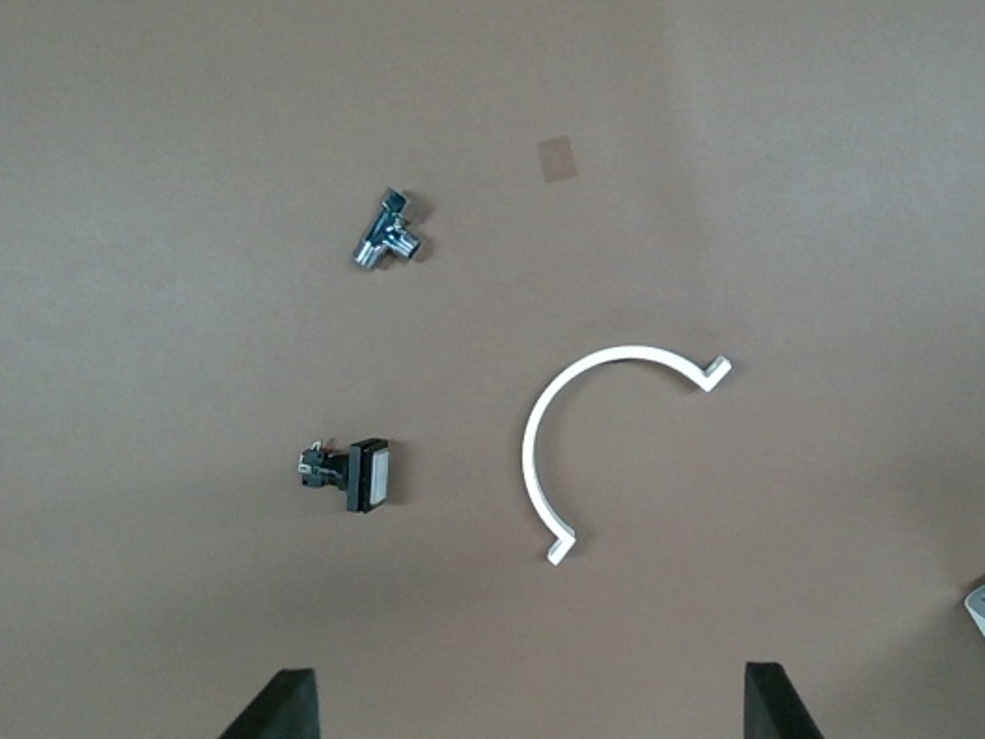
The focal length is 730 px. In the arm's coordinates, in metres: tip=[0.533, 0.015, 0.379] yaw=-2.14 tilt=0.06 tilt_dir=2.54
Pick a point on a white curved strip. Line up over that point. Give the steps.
White curved strip: at (532, 441)
Spot straight below the gripper: (567, 415)
Gap right in the picture ≈ -0.026 m
Gap up in the picture ≈ -0.017 m
Picture right, in the arm's axes = (cos(yaw), sin(yaw)) = (cos(-2.14), sin(-2.14)) = (-0.539, -0.842)
Picture up, in the arm's axes = (-sin(yaw), cos(yaw)) = (0.842, -0.539)
Move = gap right · picture right + gap up · picture up = -0.026 · (-0.539, -0.842) + (-0.017) · (0.842, -0.539) = (0.000, 0.031) m
Target = tip + move = (0.533, 0.015) + (0.000, 0.031) = (0.533, 0.046) m
Distance to move = √(0.000² + 0.031²) = 0.031 m
Already lined up (within 0.02 m)? 0.031 ≥ 0.02, so no
